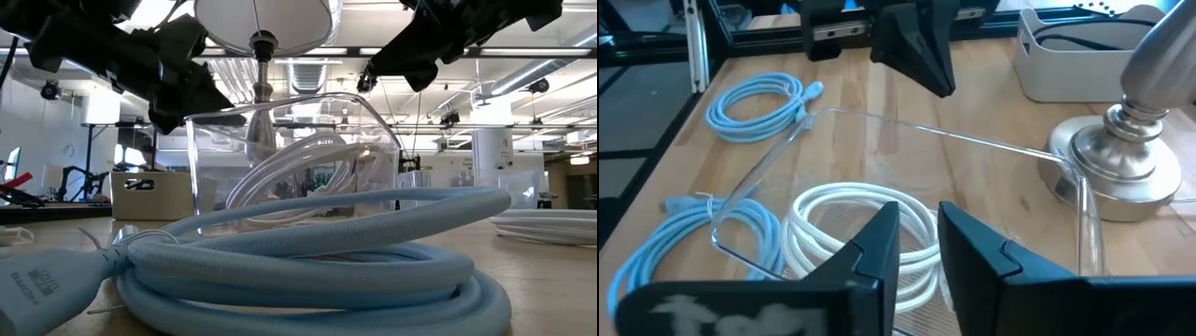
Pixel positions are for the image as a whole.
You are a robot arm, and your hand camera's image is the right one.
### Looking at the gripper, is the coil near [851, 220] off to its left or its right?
The side of the gripper that the coil near [851, 220] is on is the left.

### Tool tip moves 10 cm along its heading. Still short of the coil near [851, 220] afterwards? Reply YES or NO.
YES

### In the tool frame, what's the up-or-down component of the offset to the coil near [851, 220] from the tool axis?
From the hand camera's perspective, the coil near [851, 220] is offset from the gripper centerline by 10.9 cm down.

